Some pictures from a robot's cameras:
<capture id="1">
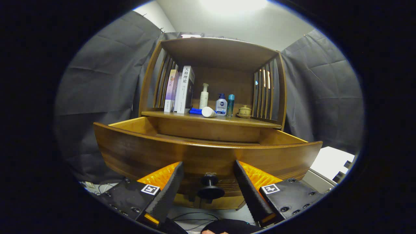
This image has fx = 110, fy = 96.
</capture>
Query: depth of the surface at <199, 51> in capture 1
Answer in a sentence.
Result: From where the picture was taken, the surface at <199, 51> in capture 1 is about 40.6 cm away.
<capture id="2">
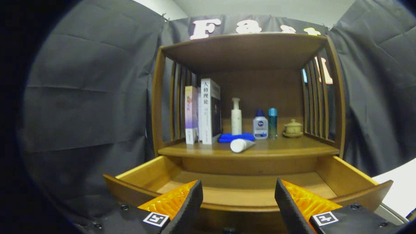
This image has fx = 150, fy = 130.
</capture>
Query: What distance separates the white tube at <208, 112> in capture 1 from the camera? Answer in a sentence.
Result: The picture puts the white tube at <208, 112> in capture 1 at a depth of 35.0 cm.
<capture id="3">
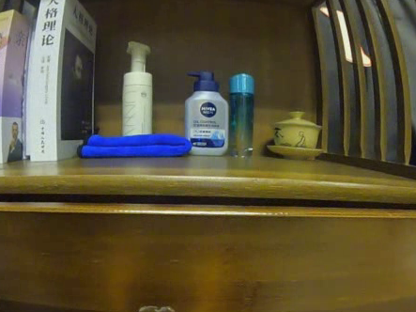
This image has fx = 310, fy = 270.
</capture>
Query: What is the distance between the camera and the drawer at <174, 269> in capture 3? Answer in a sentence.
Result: The estimated depth of the drawer at <174, 269> in capture 3 from the camera is 12.5 cm.
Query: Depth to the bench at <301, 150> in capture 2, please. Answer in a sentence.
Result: As far as I can tell, the bench at <301, 150> in capture 2 is 32.8 cm from the camera.
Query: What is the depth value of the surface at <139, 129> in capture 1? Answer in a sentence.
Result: The surface at <139, 129> in capture 1 appears at a camera distance of 29.6 cm.
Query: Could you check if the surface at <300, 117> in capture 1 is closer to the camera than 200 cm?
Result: yes
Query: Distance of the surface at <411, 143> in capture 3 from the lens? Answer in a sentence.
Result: The depth of the surface at <411, 143> in capture 3 is 30.9 cm.
